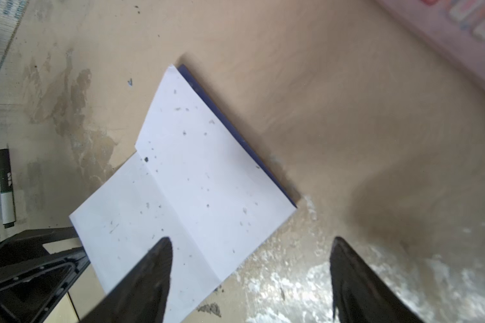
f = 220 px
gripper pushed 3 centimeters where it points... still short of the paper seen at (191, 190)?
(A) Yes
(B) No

(A)

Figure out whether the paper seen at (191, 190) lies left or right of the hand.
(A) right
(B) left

(B)

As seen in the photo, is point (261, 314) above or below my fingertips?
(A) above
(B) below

(B)

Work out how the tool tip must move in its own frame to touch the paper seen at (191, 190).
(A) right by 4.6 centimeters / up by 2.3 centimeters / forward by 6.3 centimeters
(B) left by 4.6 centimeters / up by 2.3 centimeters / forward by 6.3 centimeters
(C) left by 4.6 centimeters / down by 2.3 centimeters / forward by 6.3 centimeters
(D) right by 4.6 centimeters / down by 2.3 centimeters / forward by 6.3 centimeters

(C)

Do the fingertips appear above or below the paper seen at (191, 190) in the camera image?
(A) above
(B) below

(B)

